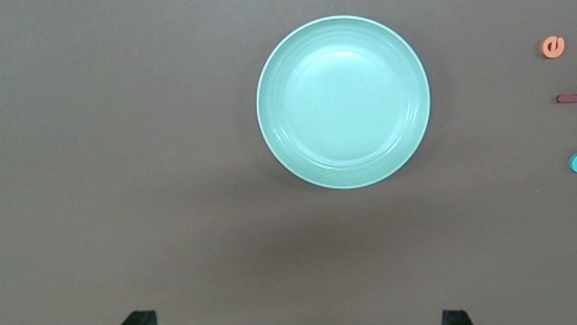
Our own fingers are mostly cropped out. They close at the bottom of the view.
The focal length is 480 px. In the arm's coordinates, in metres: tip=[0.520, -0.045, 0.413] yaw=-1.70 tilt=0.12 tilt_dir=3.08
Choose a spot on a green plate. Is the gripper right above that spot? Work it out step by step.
Green plate: pixel (343, 96)
Where the gripper would land: (319, 119)
Offset right in the image: about 0.028 m
Offset up in the image: about 0.027 m
Image right, in the arm's axes = (cos(yaw), sin(yaw)) = (cos(-1.70), sin(-1.70)) = (-0.129, -0.992)
Image up, in the arm's axes = (-sin(yaw), cos(yaw)) = (0.992, -0.129)
Move = offset right * image right + offset up * image up = 0.028 * (-0.129, -0.992) + 0.027 * (0.992, -0.129) = (0.023, -0.031) m
Goal = tip + move = (0.520, -0.045) + (0.023, -0.031) = (0.543, -0.076) m
Length of the move = sqrt(0.023^2 + (-0.031)^2) = 0.039 m
Lined up (within 0.02 m)? 0.039 >= 0.02, so no
